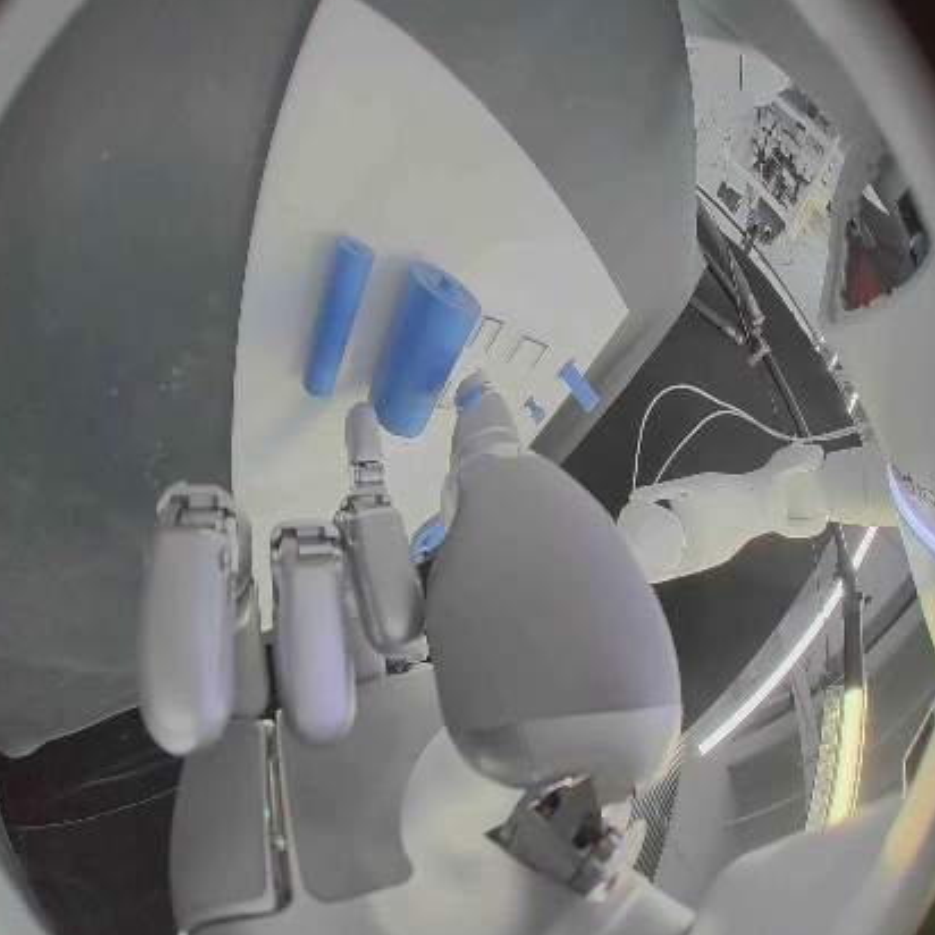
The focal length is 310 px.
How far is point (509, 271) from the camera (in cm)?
15.0
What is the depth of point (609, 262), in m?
0.21
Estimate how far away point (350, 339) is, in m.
0.12
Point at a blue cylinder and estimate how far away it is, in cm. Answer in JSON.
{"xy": [352, 264], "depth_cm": 8.7}
